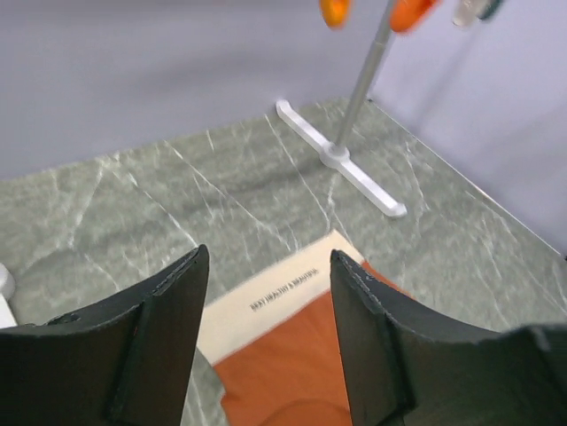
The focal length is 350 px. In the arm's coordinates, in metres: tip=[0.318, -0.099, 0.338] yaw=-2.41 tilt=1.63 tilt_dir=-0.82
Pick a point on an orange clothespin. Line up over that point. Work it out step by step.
Orange clothespin: pixel (408, 12)
Where the gripper would land: (211, 425)
Gap right in the image: about 0.063 m
Gap up in the image: about 0.132 m
Image right, in the arm's axes = (cos(yaw), sin(yaw)) = (cos(-2.41), sin(-2.41)) = (-0.744, -0.668)
Image up, in the arm's axes = (-sin(yaw), cos(yaw)) = (0.668, -0.744)
Move = gap right * image right + gap up * image up = 0.063 * (-0.744, -0.668) + 0.132 * (0.668, -0.744) = (0.041, -0.140) m
New position = tip + move = (0.318, -0.099) + (0.041, -0.140) = (0.359, -0.239) m
Distance to move = sqrt(0.041^2 + (-0.140)^2) = 0.146 m
Lined up already (within 0.02 m)? 0.146 >= 0.02, so no
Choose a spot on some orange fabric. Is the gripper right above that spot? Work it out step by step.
Orange fabric: pixel (284, 381)
Where the gripper would land: (211, 425)
Gap right in the image: about 0.082 m
Gap up in the image: about 0.053 m
Image right, in the arm's axes = (cos(yaw), sin(yaw)) = (cos(-2.41), sin(-2.41)) = (-0.744, -0.668)
Image up, in the arm's axes = (-sin(yaw), cos(yaw)) = (0.668, -0.744)
Move = gap right * image right + gap up * image up = 0.082 * (-0.744, -0.668) + 0.053 * (0.668, -0.744) = (-0.026, -0.094) m
New position = tip + move = (0.318, -0.099) + (-0.026, -0.094) = (0.292, -0.193) m
Distance to move = sqrt((-0.026)^2 + (-0.094)^2) = 0.098 m
Lined up (within 0.02 m)? 0.098 >= 0.02, so no
